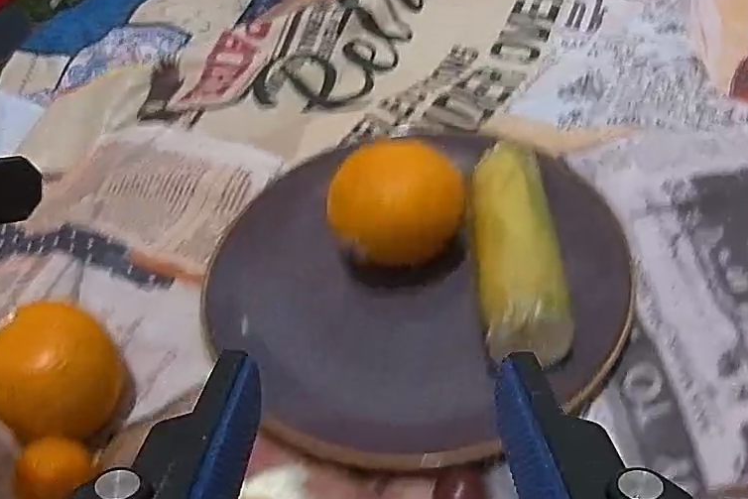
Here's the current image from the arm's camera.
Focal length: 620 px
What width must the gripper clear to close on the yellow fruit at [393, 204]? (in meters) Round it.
roughly 0.06 meters
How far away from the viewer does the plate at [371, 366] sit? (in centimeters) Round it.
Looks like 25 centimeters.
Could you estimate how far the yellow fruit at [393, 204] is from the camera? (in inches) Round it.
Close to 10 inches.
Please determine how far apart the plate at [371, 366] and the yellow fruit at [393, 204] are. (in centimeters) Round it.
roughly 7 centimeters
